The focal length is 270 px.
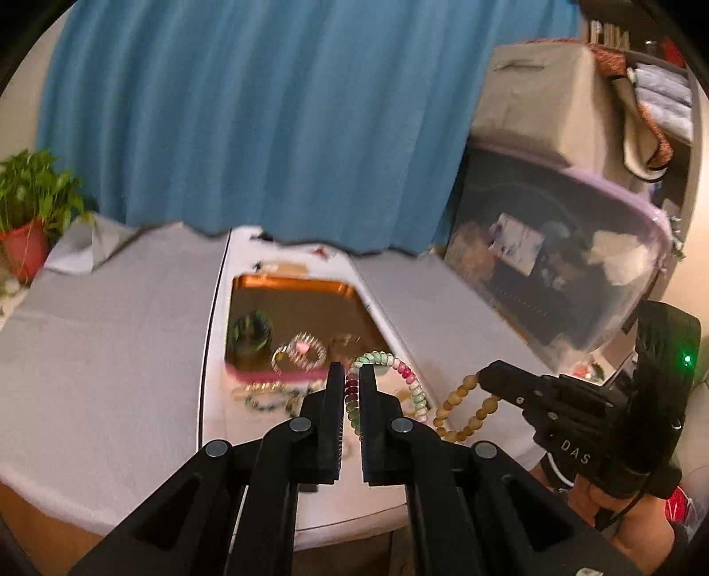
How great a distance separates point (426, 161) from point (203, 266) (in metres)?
0.64

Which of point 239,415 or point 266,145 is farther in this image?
point 266,145

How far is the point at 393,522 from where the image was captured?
0.763 ft

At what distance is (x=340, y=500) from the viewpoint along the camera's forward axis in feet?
0.75

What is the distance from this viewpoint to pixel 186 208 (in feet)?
1.95

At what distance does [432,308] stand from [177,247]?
631 mm

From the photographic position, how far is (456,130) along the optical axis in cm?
60.9

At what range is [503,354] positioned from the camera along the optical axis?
51.2 cm

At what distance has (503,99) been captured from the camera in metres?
0.47

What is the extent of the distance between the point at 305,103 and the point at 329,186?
0.22 meters

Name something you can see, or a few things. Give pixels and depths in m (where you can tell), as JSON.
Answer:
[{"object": "tan bead bracelet", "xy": [461, 408]}, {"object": "copper tray", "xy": [306, 284], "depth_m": 0.560}]

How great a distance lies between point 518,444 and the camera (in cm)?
32.6

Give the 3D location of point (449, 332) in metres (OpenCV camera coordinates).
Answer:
(0.204, 0.066, 0.543)

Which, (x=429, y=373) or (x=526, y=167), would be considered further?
(x=526, y=167)

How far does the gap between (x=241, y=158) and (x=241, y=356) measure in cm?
49.7

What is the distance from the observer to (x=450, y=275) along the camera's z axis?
31.52 inches

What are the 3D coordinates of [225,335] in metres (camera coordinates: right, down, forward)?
(-0.194, 0.053, 0.385)

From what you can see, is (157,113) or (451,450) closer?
(451,450)
